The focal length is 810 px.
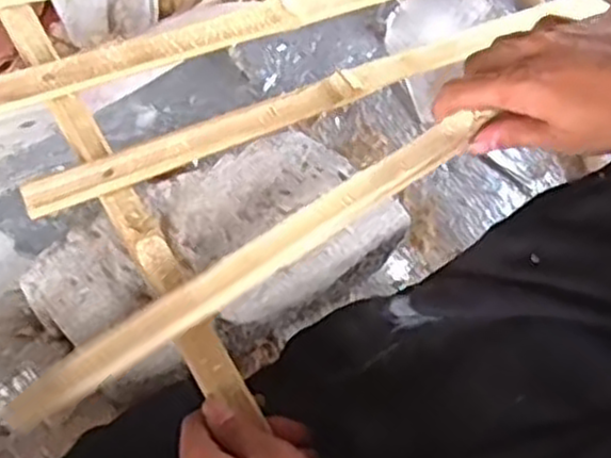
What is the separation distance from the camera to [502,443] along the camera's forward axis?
0.42m

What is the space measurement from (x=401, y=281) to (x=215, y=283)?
0.19 meters

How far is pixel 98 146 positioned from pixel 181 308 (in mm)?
139

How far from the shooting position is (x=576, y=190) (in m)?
0.44

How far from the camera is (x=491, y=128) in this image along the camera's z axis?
47.9cm

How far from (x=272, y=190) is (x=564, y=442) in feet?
0.81

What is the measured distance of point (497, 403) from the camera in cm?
43.6

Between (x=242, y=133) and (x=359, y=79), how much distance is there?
107 millimetres

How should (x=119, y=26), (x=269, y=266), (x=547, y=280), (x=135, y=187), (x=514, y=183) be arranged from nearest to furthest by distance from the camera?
(x=547, y=280) → (x=269, y=266) → (x=135, y=187) → (x=514, y=183) → (x=119, y=26)

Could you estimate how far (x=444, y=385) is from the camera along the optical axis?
0.46 metres

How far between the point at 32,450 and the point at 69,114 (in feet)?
0.76

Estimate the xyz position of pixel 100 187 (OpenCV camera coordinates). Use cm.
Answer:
(-13.4, -2.7, 52.8)

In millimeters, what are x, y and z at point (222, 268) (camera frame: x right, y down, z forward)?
(-50, 24, 483)

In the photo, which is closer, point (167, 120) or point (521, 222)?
point (521, 222)

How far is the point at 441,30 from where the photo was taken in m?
0.72

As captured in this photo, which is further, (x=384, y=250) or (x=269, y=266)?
(x=384, y=250)

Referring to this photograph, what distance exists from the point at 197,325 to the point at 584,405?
0.22 m

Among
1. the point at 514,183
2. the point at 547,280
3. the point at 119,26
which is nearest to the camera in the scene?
the point at 547,280

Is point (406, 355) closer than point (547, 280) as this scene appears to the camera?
No

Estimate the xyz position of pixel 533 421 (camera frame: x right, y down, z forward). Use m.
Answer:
(0.118, 0.099, 0.420)

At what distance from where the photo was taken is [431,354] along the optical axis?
1.576 feet

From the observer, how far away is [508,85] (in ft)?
1.48

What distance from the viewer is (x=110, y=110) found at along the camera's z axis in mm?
695
